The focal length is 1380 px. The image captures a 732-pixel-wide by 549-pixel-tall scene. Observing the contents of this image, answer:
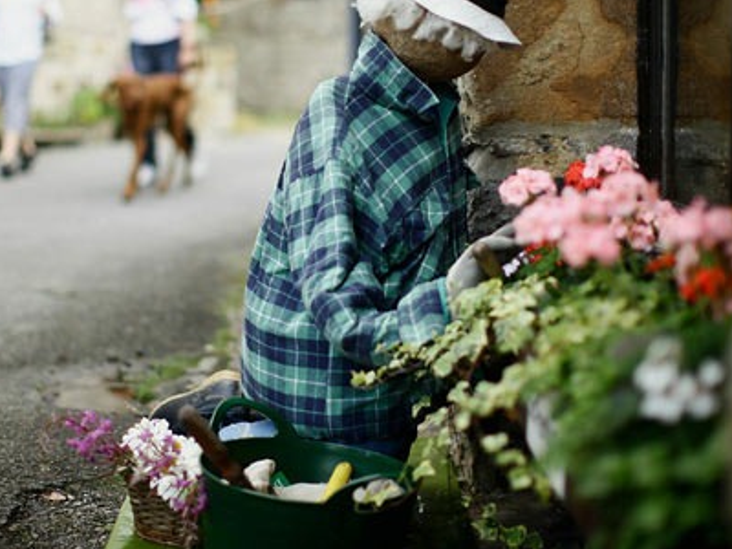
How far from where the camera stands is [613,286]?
224cm

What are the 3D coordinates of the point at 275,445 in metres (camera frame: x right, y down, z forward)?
(-0.19, 0.37, 2.96)

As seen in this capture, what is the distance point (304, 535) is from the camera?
8.44 feet

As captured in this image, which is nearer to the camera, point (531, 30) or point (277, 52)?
point (531, 30)

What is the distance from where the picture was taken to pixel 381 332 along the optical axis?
8.82ft

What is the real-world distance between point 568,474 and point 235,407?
1.27 meters

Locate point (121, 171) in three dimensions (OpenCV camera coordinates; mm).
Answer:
(-2273, -961, 12721)

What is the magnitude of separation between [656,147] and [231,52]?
1627cm

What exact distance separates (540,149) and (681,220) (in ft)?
4.26

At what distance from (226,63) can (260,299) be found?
1617cm

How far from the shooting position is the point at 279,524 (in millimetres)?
2563

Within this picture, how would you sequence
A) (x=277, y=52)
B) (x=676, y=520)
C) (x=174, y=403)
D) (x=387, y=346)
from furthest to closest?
(x=277, y=52)
(x=174, y=403)
(x=387, y=346)
(x=676, y=520)

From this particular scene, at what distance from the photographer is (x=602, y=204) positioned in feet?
7.51

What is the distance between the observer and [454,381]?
2866 mm

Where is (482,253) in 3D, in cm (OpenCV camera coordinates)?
(22, -4, 261)

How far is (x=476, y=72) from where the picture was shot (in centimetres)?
331

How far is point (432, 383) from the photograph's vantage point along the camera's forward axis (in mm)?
2941

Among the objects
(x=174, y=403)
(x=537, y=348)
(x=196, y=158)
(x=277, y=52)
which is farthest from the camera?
(x=277, y=52)

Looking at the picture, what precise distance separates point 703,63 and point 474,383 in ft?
3.03

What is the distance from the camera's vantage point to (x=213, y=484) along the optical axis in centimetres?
264

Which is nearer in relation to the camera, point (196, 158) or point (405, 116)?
point (405, 116)

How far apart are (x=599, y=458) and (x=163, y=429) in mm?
1393
